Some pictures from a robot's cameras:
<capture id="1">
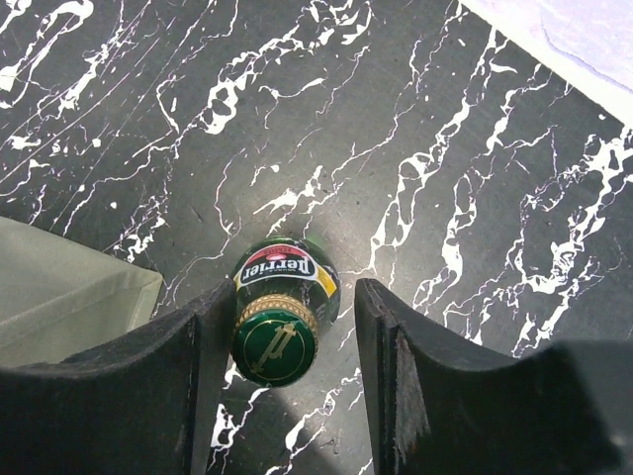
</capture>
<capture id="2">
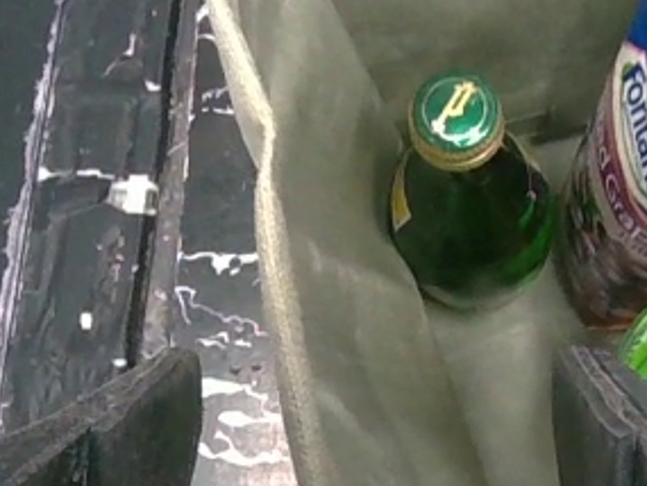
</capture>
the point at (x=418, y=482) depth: 8.7 in.
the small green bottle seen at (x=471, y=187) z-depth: 11.4 in.
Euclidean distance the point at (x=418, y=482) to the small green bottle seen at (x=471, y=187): 4.2 in.
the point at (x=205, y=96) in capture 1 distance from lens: 11.7 in.
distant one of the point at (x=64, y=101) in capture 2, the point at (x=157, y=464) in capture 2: The point at (x=64, y=101) in capture 2.
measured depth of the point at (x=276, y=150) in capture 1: 11.9 in.
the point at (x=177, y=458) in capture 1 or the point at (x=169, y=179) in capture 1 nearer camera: The point at (x=177, y=458) in capture 1.
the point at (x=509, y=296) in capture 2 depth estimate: 15.4 in.
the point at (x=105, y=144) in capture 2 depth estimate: 19.3 in.
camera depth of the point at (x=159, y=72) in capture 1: 11.6 in.
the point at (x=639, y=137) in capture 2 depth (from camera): 9.6 in.
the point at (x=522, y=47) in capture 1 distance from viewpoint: 12.3 in.
